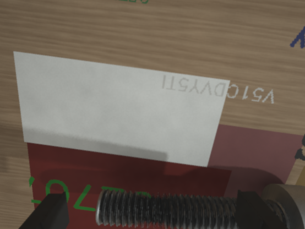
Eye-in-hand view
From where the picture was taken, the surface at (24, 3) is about 9.1 cm away.
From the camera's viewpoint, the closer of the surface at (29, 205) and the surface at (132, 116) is the surface at (132, 116).
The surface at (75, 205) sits 13.3 cm from the camera.
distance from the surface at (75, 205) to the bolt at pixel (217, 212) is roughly 10.1 cm
